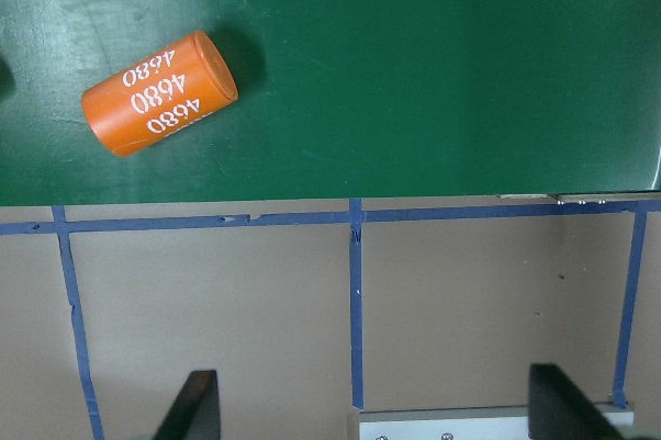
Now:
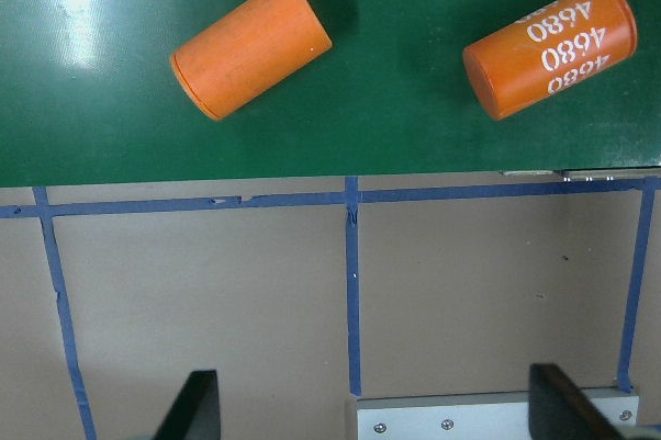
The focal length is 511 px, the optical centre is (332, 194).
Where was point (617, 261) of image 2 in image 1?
[611, 280]
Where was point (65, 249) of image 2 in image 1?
[80, 264]
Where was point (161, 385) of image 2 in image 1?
[170, 396]
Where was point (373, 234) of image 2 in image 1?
[376, 252]
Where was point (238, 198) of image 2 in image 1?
[247, 216]
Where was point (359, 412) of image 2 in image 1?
[361, 424]
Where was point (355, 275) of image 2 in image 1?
[358, 292]
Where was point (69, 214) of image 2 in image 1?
[86, 230]
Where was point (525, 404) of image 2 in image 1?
[524, 415]
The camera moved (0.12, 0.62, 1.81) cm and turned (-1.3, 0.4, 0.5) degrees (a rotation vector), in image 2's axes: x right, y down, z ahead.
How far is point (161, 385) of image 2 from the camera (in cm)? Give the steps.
In image 1: (170, 396)
Lens distortion: small
Without the rotation = (170, 396) rotated by (1.3, -0.4, -0.5) degrees = (169, 385)
Parallax in x = 169 - 161 = 8 px, too small to triangulate
Depth ≈ 45.0 cm
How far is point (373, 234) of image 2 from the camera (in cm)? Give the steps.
In image 1: (376, 252)
Lens distortion: small
Without the rotation = (376, 252) rotated by (1.3, -0.4, -0.5) degrees = (373, 240)
Parallax in y = 240 - 234 = 6 px, too small to triangulate
Depth ≈ 41.2 cm
